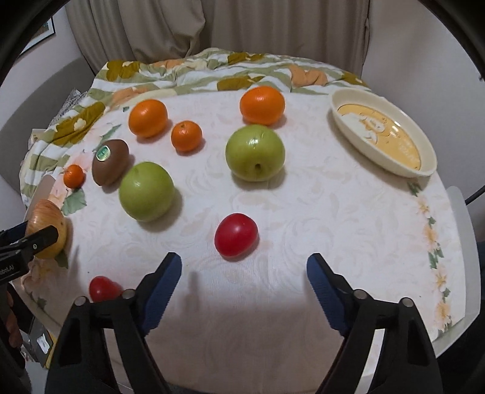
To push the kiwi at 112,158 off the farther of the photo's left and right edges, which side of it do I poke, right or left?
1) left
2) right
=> 1)
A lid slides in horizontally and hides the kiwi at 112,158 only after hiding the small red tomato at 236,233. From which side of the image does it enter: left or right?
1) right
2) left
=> 1)
